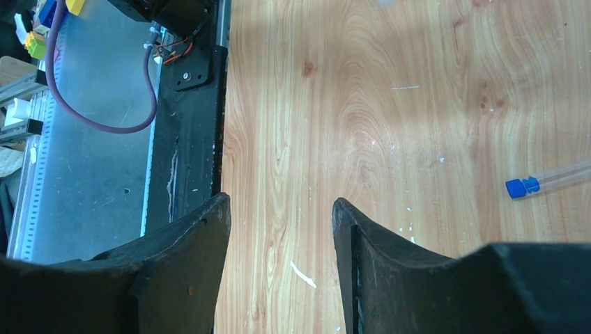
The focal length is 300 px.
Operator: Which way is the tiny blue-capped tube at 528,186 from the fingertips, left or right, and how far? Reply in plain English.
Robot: The left/right gap between the gripper fingers and the tiny blue-capped tube at 528,186 measures 16.7 cm to the right.
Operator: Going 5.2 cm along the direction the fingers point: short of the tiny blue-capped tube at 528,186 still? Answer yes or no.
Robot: No.
